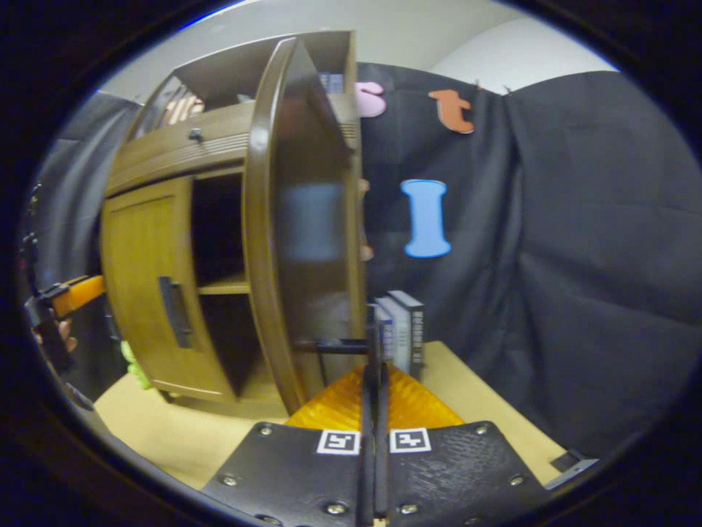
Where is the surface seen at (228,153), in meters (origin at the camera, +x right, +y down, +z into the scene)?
(-0.212, -0.210, 0.316)

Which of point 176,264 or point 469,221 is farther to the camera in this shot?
point 469,221

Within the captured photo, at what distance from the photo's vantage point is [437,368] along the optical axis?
2.087 feet

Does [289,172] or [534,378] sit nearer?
[289,172]

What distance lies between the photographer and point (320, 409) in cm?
8.2

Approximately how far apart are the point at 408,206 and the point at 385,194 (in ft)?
0.313

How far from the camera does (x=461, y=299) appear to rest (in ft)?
2.751

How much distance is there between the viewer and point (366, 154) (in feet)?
2.460

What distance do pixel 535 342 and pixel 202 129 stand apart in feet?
4.260

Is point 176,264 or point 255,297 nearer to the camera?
point 255,297

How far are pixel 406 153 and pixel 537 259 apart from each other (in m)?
0.705

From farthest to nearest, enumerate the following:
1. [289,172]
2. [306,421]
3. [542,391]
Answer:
[542,391] → [289,172] → [306,421]

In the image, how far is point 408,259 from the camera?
81.0 centimetres

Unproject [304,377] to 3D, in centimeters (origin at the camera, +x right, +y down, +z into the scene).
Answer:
(-2.6, 6.7, 10.9)

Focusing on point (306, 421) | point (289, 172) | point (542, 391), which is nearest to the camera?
point (306, 421)

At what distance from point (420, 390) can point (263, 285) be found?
0.296 feet

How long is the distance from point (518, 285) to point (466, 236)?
1.182 feet

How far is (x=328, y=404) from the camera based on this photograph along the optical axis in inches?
3.41

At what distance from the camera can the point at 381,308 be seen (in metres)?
0.648

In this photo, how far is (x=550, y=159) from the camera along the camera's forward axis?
1.990 feet

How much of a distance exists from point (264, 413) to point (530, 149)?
1.453m

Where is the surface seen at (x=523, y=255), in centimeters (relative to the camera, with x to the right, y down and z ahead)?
(72.6, -4.3, 79.3)

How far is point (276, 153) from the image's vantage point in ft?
0.297
